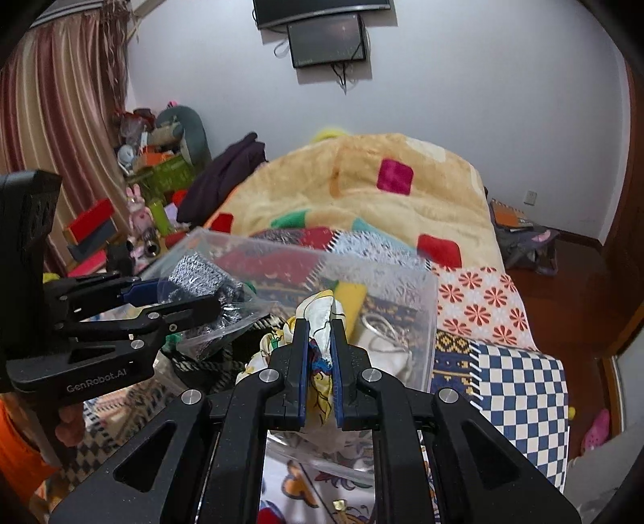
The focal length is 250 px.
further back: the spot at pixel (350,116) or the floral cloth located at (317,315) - The spot at pixel (350,116)
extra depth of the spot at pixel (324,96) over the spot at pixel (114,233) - 228 millimetres
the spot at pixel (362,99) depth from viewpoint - 1104 millimetres
